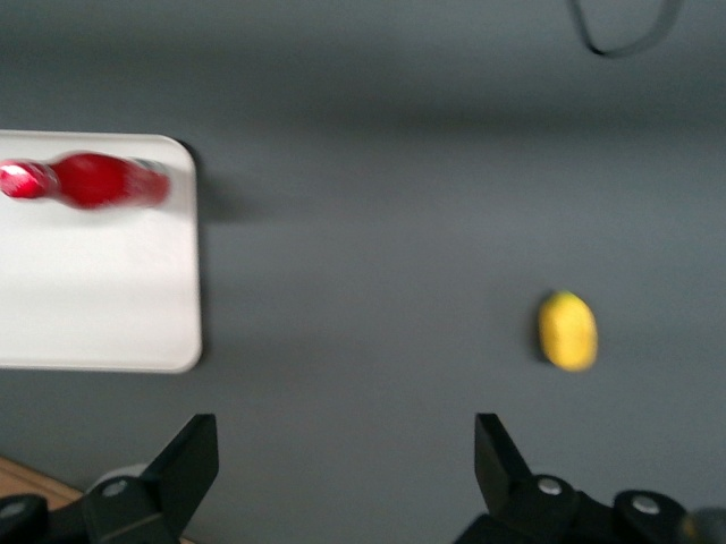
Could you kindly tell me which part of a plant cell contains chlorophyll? The chloroplasts.
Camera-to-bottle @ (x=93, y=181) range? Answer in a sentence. The estimated depth of the bottle @ (x=93, y=181) from the camera is 0.349 m.
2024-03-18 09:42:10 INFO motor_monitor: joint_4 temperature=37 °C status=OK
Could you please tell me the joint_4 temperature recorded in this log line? The recorded joint_4 temperature is 37 °C.
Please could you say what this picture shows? It shows a robot gripper's view of a grey surface with a red bottle on a white tray and a yellow, lemon-like object.
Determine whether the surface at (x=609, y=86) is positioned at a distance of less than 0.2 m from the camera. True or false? false
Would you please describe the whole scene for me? A red bottle lies on its side on a white tray at the left, and a small yellow object that looks like a lemon rests on a plain grey surface to the right. Two black gripper fingers reach in from the bottom corners. A dark, curved, cable-like loop is visible near the top right.
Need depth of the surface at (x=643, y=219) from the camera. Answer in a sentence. The distance from the camera to the surface at (x=643, y=219) is 0.506 m.
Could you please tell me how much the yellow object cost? The photo can't show that.
